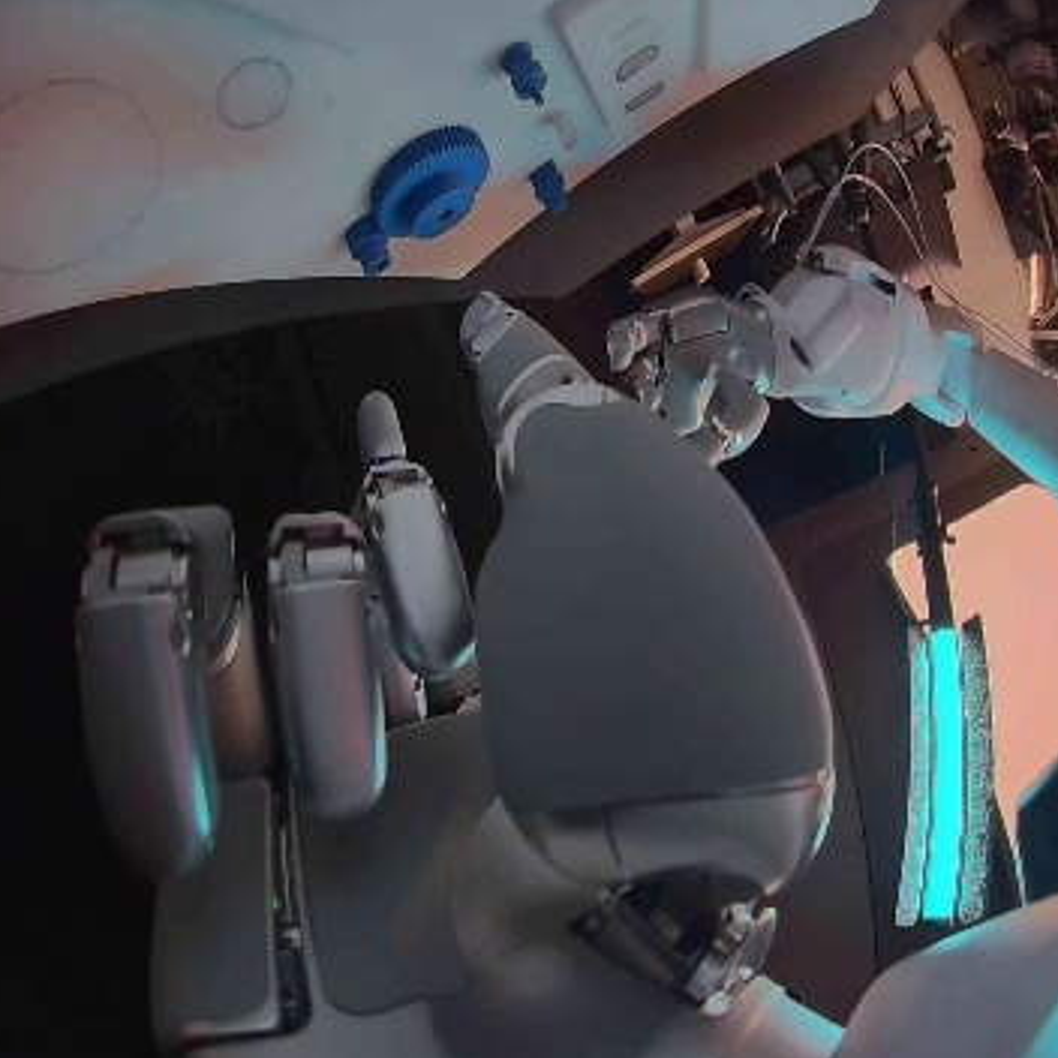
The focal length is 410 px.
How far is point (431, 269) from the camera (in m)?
0.30
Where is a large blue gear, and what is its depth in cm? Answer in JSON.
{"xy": [428, 187], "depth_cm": 16.9}
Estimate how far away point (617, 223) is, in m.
0.45
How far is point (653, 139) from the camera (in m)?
0.26
